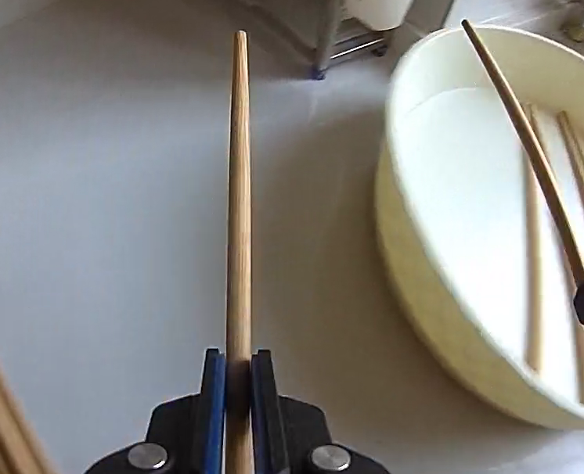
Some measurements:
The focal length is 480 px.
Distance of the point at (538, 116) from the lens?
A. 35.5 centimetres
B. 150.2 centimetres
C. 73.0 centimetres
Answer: A.
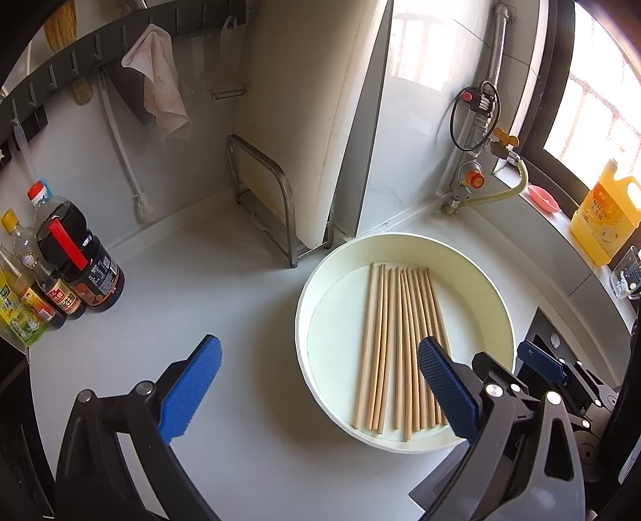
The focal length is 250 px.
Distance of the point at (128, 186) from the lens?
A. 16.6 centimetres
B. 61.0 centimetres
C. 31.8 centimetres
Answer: C.
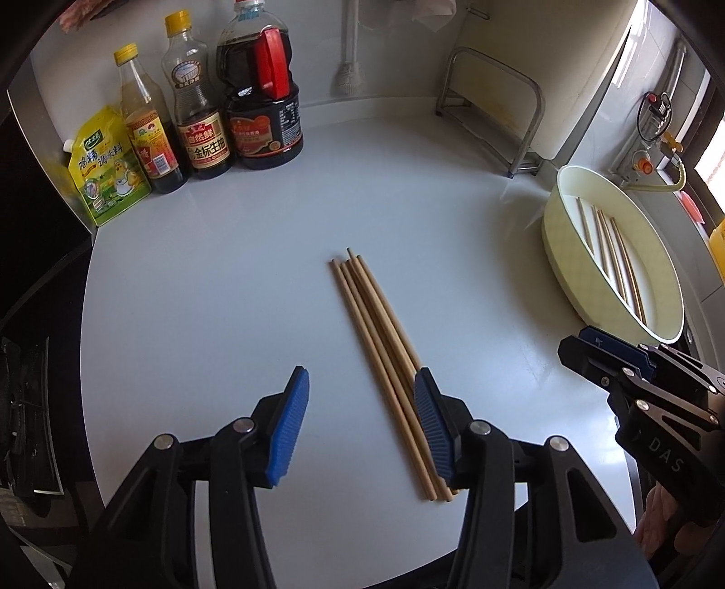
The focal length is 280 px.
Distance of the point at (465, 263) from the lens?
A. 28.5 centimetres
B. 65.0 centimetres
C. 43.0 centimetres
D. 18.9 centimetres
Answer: A.
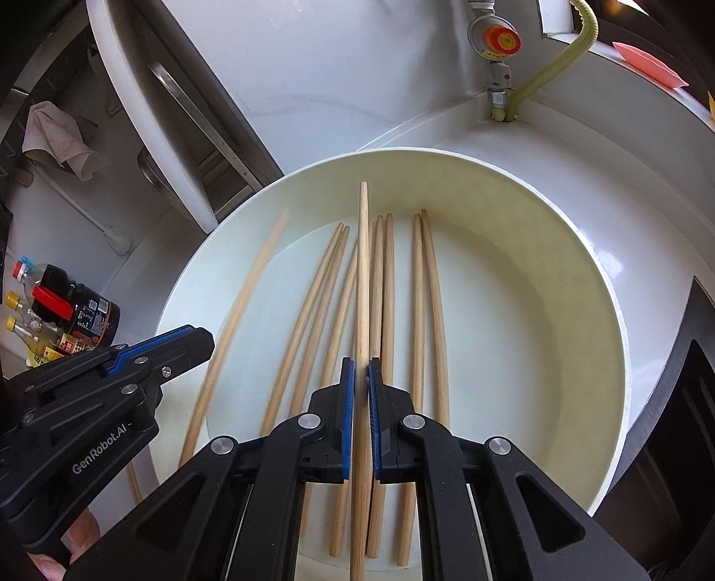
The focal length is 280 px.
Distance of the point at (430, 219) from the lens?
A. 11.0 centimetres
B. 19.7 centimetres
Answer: B.
